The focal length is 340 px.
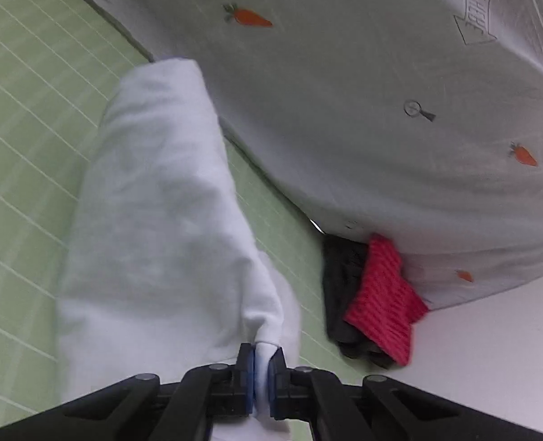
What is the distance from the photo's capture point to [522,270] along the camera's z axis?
24.86 inches

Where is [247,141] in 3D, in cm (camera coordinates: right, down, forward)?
(-4.0, -13.1, 54.4)

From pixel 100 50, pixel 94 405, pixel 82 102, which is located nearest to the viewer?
pixel 94 405

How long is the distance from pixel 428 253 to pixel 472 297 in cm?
19.1

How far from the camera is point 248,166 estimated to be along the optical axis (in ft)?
1.85

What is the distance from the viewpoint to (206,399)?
0.08 meters

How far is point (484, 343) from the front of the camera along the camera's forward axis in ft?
2.04

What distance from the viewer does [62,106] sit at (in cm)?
28.8

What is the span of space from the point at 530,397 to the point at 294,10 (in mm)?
829

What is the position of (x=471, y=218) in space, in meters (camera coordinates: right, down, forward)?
(0.388, -0.018, 0.571)

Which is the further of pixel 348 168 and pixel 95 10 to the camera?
pixel 348 168

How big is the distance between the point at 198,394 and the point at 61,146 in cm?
29.6

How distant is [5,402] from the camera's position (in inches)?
5.90

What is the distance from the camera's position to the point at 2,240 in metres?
0.20

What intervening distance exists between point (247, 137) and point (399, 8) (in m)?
0.31

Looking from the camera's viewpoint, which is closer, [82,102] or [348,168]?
[82,102]

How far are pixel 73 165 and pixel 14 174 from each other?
65mm

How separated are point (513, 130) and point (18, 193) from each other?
0.64 m

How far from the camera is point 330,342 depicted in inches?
23.70

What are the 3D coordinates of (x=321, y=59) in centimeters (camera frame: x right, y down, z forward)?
(6.9, -22.9, 43.0)

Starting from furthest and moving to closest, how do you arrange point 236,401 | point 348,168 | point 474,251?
point 474,251
point 348,168
point 236,401

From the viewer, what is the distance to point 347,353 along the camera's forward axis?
24.51 inches

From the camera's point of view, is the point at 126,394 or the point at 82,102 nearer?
the point at 126,394
